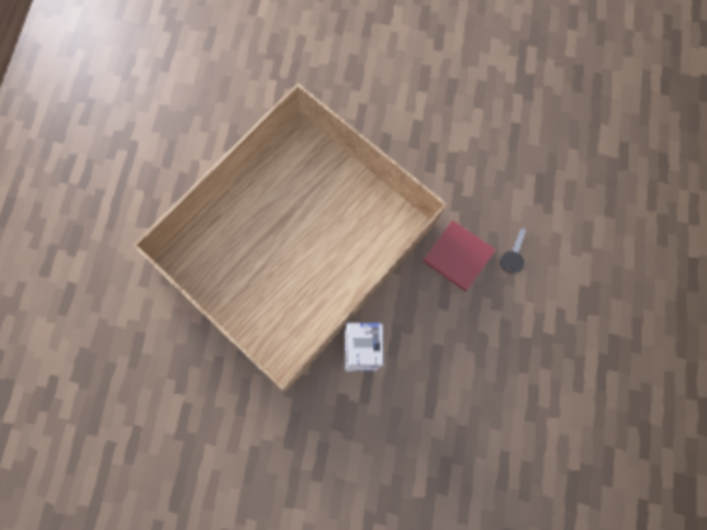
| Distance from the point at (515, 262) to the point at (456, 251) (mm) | 60 |
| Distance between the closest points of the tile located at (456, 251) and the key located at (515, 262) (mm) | 9 |
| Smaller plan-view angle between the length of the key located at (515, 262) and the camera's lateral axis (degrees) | 76 |
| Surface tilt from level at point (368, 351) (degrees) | 0 |
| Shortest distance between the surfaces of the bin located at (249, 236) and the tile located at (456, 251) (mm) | 12 |
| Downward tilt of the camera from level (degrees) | 77 |
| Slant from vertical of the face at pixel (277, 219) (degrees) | 90 |
